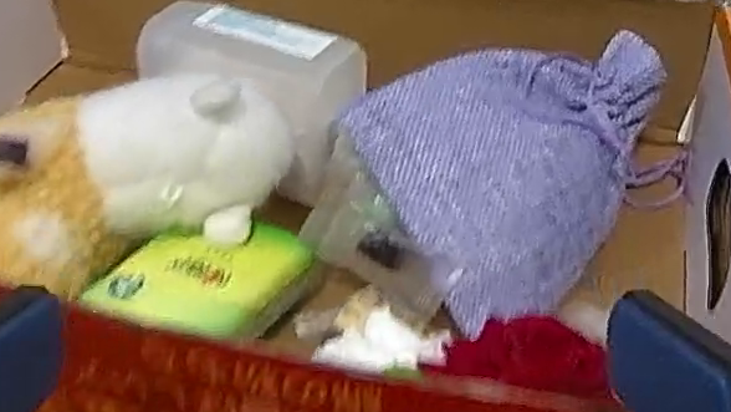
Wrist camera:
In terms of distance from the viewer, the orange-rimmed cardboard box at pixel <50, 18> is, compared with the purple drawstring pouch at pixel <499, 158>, farther.
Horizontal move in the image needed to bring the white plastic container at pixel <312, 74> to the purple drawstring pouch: right.
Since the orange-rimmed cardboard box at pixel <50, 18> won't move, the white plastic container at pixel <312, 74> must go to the left in the image to meet it.
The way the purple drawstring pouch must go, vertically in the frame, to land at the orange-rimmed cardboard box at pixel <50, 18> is up.
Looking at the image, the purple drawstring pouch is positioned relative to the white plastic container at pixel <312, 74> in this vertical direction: down.
